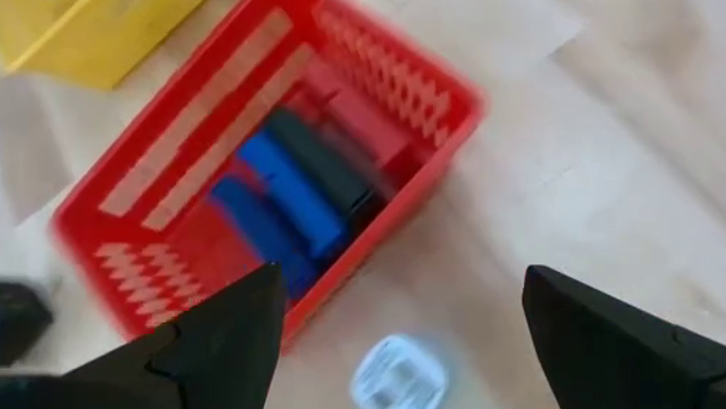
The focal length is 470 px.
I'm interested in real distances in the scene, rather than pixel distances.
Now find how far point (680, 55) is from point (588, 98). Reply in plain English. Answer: Measured in 3D, the distance from point (588, 98) to point (680, 55) is 4.1 centimeters.
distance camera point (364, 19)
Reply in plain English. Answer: From where the picture was taken, point (364, 19) is about 17.9 centimeters away.
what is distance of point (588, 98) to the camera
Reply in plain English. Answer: In camera coordinates, point (588, 98) has a depth of 20.5 centimeters.
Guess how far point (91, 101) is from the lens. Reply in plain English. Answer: The camera is separated from point (91, 101) by 28.6 centimeters.
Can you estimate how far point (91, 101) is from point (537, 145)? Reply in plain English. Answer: The direct distance between point (537, 145) and point (91, 101) works out to 25.8 centimeters.
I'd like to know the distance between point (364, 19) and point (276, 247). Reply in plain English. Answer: From point (364, 19) to point (276, 247) it is 9.5 centimeters.
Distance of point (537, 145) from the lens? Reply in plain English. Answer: The camera depth at point (537, 145) is 20.6 centimeters.
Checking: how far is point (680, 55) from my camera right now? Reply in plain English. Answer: From the lens, point (680, 55) is about 19.8 centimeters away.
